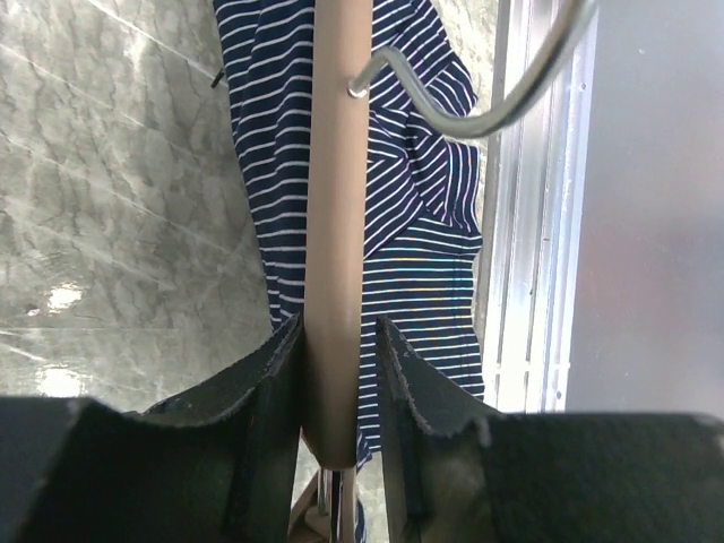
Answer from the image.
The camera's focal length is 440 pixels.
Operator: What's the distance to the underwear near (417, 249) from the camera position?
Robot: Close to 27.8 centimeters.
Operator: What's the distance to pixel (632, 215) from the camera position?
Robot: Close to 38.0 centimeters.
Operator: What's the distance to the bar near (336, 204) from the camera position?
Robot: Close to 12.9 centimeters.
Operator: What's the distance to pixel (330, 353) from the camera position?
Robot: Close to 12.9 centimeters.
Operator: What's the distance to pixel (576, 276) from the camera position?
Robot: Close to 35.1 centimeters.
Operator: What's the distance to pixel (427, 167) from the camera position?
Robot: Close to 27.3 centimeters.
